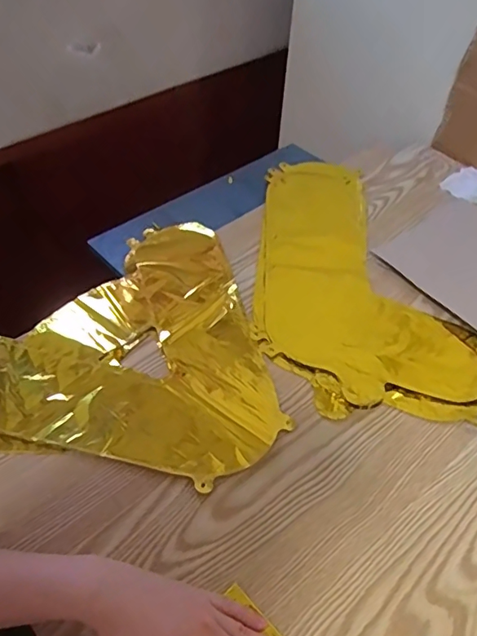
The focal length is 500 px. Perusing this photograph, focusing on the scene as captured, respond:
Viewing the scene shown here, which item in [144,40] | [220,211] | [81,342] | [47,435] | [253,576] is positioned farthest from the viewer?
[144,40]

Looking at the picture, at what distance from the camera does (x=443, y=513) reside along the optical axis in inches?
17.02

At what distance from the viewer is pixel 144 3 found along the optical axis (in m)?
0.985

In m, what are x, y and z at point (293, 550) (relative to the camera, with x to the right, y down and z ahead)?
(0.046, 0.194, 0.401)

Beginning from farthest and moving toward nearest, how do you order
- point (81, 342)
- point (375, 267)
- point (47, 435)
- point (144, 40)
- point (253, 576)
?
point (144, 40) > point (375, 267) > point (81, 342) > point (47, 435) > point (253, 576)

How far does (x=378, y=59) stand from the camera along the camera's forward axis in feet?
3.971

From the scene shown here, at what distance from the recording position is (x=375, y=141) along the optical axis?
4.282 ft

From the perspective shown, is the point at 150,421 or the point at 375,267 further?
the point at 375,267

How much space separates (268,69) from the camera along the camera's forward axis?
109.4 cm

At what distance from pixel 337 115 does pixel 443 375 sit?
870mm

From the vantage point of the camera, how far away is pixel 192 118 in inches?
41.57

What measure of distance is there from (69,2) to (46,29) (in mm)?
56

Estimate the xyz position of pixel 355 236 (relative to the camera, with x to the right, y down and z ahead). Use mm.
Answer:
(155, -105, 694)

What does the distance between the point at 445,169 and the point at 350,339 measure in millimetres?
396

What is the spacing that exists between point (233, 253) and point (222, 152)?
543 millimetres

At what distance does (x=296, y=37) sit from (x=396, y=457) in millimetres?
900

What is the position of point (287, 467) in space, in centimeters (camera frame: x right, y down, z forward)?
(4.5, 13.9, 45.4)

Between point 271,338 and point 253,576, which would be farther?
point 271,338

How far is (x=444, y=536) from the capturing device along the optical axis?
1.368ft

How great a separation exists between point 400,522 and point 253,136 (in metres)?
0.921

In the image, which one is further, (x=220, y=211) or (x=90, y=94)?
(x=90, y=94)

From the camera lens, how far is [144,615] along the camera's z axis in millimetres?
305

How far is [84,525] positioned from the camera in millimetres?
404
